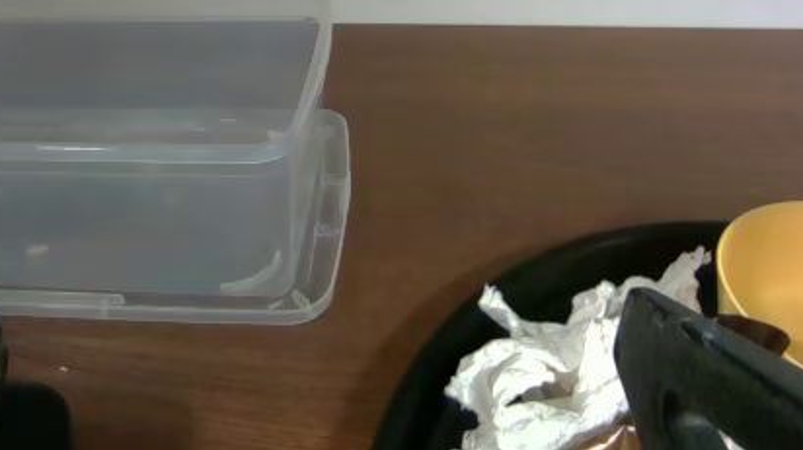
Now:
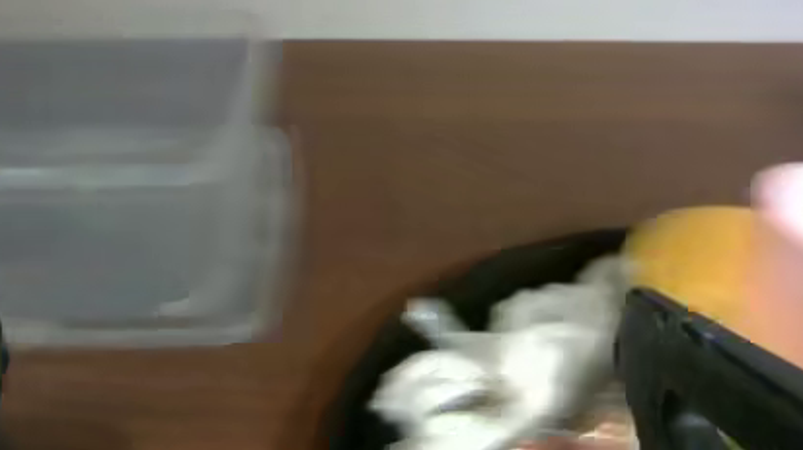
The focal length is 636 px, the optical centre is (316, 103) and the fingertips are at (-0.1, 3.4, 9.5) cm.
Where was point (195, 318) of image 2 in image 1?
[259, 298]
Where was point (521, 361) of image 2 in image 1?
[597, 353]
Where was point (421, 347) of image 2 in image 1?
[498, 335]
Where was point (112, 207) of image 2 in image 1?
[179, 186]
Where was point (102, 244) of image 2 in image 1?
[167, 222]
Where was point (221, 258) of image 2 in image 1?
[285, 240]
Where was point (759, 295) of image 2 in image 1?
out of view
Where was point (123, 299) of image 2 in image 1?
[186, 277]
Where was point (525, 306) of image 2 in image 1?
[603, 298]
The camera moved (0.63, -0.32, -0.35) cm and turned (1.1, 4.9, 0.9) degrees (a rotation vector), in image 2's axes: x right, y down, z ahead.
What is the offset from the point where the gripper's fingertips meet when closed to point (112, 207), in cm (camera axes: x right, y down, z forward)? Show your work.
Same point in image 1: (179, 186)
Lens distortion: small, but there's too little parallax to triangulate reliably
Depth by eye ~ 26.9 cm
Right of the camera = (x - centre x) * depth / focal length = (112 - 316) * 26.9 / 636 = -8.6 cm
Down from the camera = (y - centre y) * depth / focal length = (207 - 103) * 26.9 / 636 = 4.4 cm
From the fingertips = (right, down, depth) - fingertips = (-8.6, 4.4, 26.9) - (-0.1, 3.4, 9.5) = (-8.5, 1.0, 17.4) cm
Would the fingertips close on that exact spot? no
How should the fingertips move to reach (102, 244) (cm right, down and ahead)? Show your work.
Same point in image 1: (167, 222)
Lens distortion: small, but there's too little parallax to triangulate reliably
Depth by eye ~ 29.0 cm
Right of the camera = (x - centre x) * depth / focal length = (102 - 316) * 29.0 / 636 = -9.8 cm
Down from the camera = (y - centre y) * depth / focal length = (244 - 103) * 29.0 / 636 = 6.4 cm
From the fingertips = (right, down, depth) - fingertips = (-9.8, 6.4, 29.0) - (-0.1, 3.4, 9.5) = (-9.7, 3.0, 19.5) cm
Would the fingertips close on that exact spot? no
